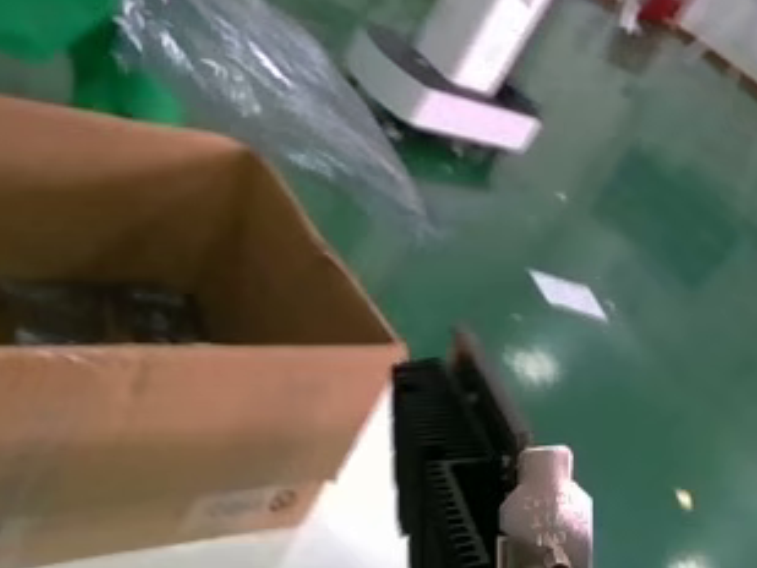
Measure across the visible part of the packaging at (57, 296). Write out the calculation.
Physical size ≈ 28.6 cm
Edge pixels: (29, 104), (95, 555)
Size in pixels = √((95 − 29)² + (555 − 104)²) = 456 px
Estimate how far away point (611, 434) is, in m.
2.52
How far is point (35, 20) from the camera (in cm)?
145.3
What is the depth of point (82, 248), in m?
0.70
